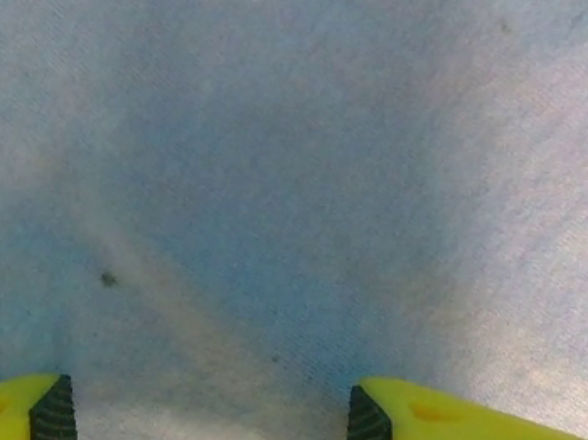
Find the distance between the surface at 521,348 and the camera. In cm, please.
10.9

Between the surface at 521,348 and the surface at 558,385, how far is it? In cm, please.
0.9

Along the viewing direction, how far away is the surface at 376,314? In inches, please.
4.1

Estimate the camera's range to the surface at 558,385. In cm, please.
11.1

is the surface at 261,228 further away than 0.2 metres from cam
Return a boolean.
false

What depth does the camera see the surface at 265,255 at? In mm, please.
99

